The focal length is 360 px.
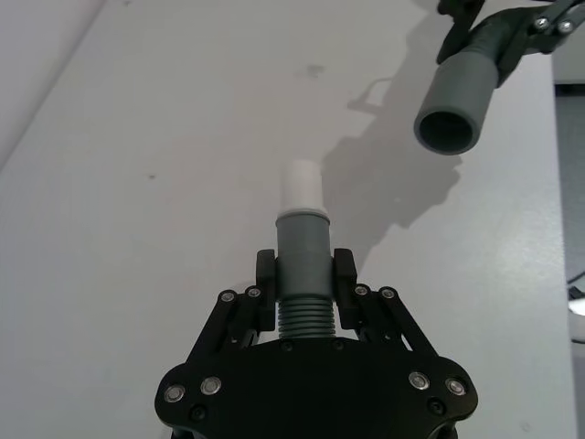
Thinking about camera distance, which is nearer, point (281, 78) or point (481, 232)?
point (481, 232)

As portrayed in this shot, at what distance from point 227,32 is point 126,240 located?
0.267m

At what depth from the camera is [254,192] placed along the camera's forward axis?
288mm

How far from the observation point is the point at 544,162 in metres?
0.280

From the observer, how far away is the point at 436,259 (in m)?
0.246

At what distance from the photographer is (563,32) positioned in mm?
185

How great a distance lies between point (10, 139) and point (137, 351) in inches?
10.28

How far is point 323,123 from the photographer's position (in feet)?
1.068

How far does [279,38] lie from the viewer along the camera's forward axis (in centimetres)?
39.7

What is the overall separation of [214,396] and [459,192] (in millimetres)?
239

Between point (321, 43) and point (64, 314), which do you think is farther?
point (321, 43)

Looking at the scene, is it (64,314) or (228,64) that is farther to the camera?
(228,64)

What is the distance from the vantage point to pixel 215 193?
29.0 centimetres

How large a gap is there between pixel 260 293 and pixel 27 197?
10.52 inches

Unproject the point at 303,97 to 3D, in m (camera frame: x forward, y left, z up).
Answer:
(0.345, -0.010, 0.112)

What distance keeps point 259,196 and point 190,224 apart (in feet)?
0.187

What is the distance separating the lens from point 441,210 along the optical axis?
26.3 centimetres

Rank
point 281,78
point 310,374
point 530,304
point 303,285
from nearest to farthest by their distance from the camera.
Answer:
point 310,374, point 303,285, point 530,304, point 281,78

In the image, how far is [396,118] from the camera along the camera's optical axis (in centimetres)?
32.4

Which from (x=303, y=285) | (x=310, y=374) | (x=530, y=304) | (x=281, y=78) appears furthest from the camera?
(x=281, y=78)

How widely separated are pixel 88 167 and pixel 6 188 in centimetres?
7.2

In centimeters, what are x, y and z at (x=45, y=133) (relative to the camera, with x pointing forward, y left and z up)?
(33.7, 23.5, 7.6)

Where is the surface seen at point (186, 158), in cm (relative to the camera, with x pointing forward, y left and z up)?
(31.1, 9.3, 4.8)
